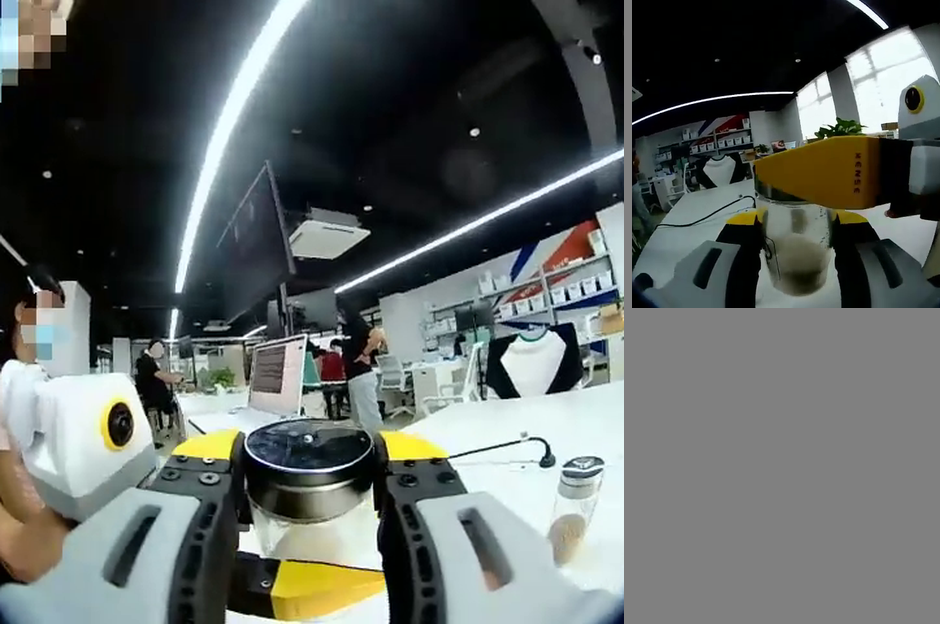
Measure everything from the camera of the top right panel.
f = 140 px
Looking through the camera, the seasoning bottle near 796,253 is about 0.08 meters away.
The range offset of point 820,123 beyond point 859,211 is 3.21 meters.
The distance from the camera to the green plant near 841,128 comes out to 0.88 meters.
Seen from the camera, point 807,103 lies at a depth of 3.92 meters.
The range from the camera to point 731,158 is 1.22 meters.
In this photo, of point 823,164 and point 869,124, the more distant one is point 869,124.
